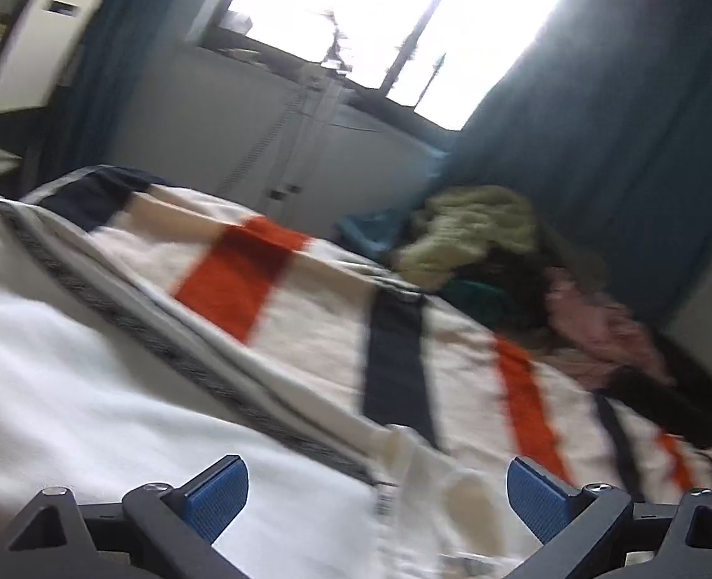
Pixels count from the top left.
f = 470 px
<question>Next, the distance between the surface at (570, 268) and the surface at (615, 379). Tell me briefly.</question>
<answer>approx 44 cm</answer>
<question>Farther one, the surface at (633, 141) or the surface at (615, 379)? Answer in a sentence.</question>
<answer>The surface at (633, 141) is deeper.</answer>
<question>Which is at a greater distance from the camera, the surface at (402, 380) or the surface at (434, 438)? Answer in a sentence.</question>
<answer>The surface at (402, 380) is farther.</answer>
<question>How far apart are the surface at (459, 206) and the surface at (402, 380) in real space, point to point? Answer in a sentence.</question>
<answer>I get 114 cm.</answer>
